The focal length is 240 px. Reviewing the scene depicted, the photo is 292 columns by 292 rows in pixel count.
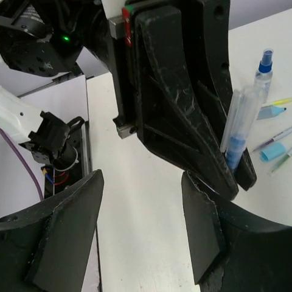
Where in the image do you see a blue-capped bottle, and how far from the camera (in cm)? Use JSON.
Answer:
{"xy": [263, 68], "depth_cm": 44.1}

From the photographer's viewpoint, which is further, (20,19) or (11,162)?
(11,162)

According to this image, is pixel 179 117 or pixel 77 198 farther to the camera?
pixel 179 117

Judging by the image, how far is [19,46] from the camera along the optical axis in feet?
0.719

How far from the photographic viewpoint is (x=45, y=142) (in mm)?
444

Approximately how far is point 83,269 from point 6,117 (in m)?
0.374

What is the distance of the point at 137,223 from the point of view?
0.454m

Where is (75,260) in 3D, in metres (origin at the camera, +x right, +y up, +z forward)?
(-0.029, -0.047, 0.098)

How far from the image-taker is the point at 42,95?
0.738 m

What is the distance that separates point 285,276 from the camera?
41 mm

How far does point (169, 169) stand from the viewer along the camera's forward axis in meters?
0.494

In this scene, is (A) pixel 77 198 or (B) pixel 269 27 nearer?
(A) pixel 77 198

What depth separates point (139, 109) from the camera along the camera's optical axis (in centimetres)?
16.7

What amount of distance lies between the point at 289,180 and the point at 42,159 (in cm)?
47.3

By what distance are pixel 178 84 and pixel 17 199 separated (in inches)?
21.90

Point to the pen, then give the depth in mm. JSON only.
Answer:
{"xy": [238, 124], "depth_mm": 126}

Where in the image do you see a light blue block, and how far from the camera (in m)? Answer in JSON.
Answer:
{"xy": [271, 152], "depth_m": 0.442}

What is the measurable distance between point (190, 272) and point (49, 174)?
14.47 inches

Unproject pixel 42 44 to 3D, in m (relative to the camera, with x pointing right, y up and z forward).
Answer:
(-0.090, 0.088, 0.209)

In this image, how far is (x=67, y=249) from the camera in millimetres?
88
